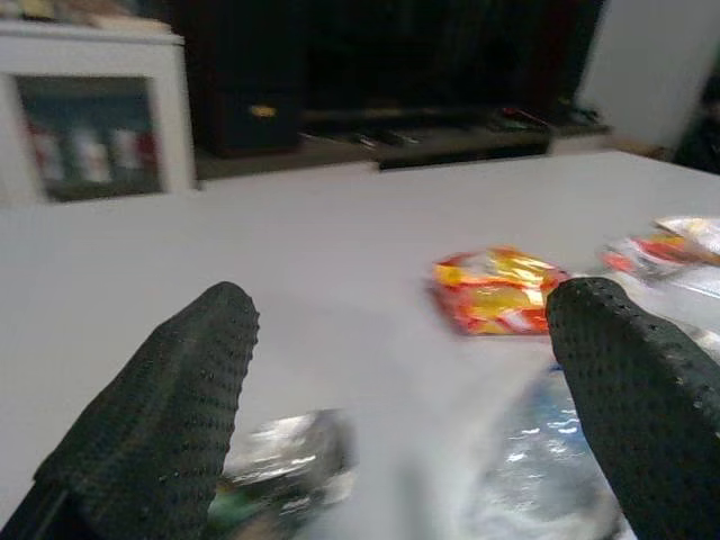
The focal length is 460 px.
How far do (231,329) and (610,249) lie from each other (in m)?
0.433

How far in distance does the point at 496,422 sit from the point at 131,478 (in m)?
0.237

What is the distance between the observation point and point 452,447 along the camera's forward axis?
24.2 centimetres

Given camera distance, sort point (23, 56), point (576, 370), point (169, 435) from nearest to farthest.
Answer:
point (169, 435)
point (576, 370)
point (23, 56)

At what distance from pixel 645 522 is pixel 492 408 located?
0.682 feet

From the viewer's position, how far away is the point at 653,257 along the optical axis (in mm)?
423

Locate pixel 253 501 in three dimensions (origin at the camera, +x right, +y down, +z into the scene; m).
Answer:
(-0.044, 0.093, 0.183)

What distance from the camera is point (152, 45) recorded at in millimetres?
838

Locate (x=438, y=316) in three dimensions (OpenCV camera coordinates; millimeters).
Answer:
(59, 37, 361)

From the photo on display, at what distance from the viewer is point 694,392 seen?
0.060m

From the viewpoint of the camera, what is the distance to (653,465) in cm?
6.6

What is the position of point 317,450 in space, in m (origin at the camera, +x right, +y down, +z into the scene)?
(-0.020, 0.079, 0.200)

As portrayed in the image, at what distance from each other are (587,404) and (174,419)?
2.79 inches

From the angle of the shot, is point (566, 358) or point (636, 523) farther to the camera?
point (566, 358)

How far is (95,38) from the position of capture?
79.9 centimetres

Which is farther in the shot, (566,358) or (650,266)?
(650,266)

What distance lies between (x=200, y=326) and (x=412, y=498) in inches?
6.92

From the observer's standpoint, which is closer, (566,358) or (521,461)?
(566,358)

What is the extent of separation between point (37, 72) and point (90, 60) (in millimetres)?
86

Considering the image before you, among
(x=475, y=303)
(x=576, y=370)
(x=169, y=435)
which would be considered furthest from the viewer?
(x=475, y=303)

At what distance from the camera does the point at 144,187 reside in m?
0.973

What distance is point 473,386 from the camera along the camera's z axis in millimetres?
287

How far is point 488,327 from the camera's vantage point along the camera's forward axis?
13.34 inches
